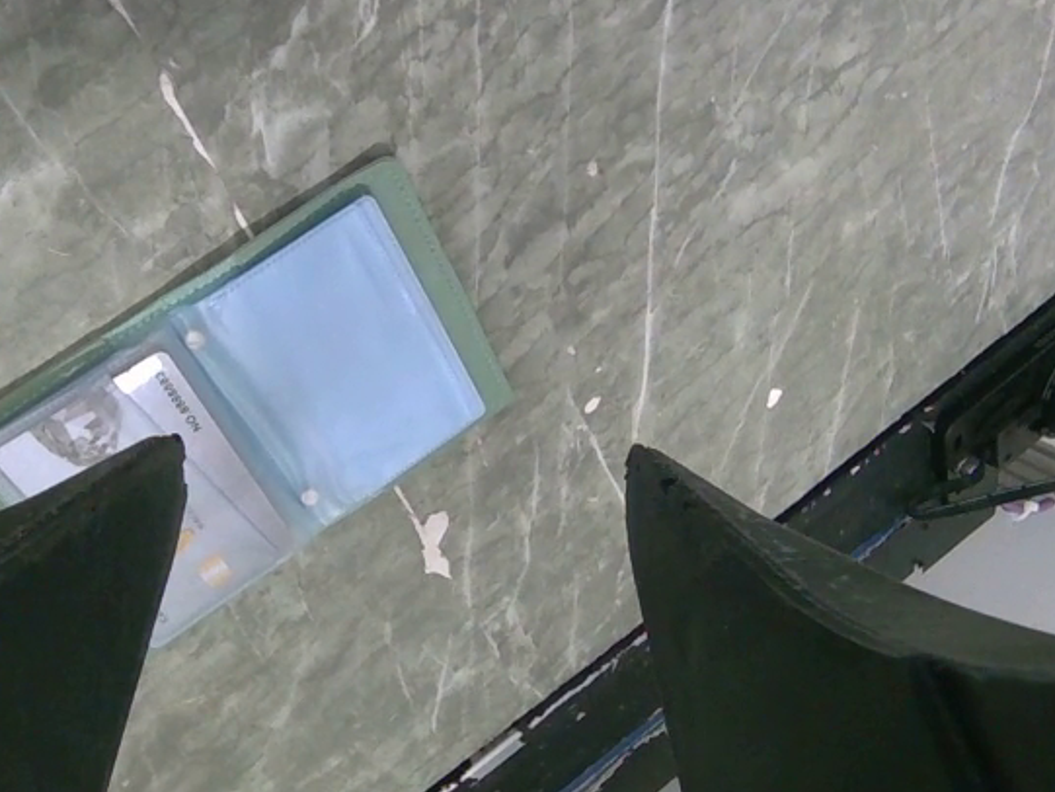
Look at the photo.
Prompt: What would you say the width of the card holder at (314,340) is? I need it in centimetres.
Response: 7.1 cm

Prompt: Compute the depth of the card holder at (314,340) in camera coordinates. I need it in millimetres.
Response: 261 mm

